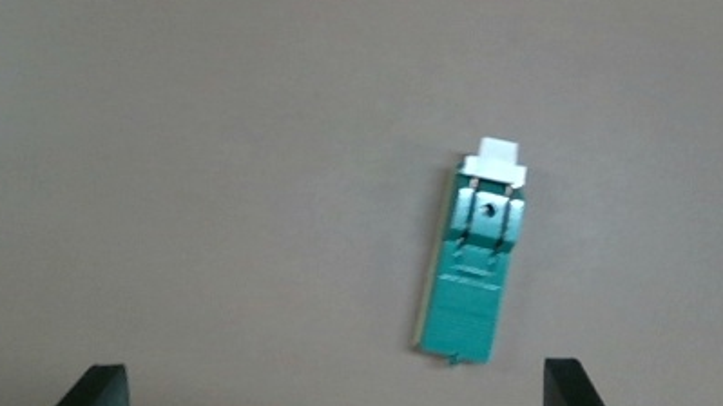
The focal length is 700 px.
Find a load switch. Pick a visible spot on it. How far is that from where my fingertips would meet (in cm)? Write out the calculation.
Where the fingertips would meet: pixel (340, 376), depth ~ 16.4 cm
Load switch: pixel (475, 258), depth ~ 43.1 cm
Ahead = object depth - fingertip depth = 43.1 - 16.4 = 26.7 cm
Right of the fingertips ~ 6.6 cm
Down from the fingertips ~ 2.8 cm
Distance = sqrt(ahead**2 + right**2 + down**2) = sqrt(26.7**2 + 6.6**2 + 2.8**2) = 27.6 cm
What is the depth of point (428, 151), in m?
0.477
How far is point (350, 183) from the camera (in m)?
0.469
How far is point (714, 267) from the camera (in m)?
0.477
